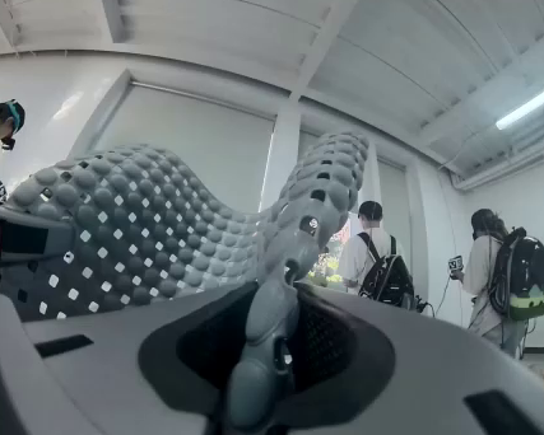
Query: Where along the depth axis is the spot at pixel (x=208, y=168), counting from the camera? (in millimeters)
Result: 1413 millimeters.
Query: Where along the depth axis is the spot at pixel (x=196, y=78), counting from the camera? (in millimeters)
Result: 1295 millimeters.
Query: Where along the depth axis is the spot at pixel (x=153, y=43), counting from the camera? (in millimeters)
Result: 1102 millimeters.
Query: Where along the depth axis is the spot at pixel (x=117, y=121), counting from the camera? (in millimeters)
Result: 1217 millimeters.
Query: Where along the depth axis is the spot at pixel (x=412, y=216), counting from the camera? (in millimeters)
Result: 1960 millimeters.
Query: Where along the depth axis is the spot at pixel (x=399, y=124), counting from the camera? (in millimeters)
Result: 1766 millimeters.
